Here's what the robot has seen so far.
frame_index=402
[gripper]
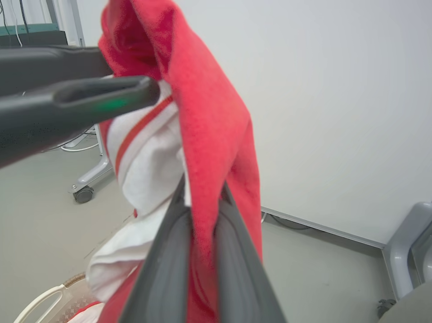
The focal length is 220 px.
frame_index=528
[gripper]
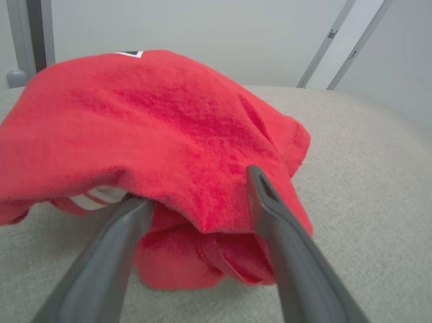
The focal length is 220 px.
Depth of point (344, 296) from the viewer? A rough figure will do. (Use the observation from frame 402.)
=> 55 centimetres
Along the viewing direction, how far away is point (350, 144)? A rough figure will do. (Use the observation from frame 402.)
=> 50 centimetres
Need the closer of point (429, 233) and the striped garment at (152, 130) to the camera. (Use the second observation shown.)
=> The striped garment at (152, 130)
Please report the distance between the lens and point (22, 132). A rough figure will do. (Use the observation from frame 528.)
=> 8 centimetres
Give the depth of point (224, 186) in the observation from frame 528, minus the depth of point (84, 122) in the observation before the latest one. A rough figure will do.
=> 5 centimetres
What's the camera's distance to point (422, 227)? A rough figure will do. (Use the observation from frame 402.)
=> 52 centimetres
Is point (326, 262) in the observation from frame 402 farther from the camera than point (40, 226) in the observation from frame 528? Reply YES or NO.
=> YES
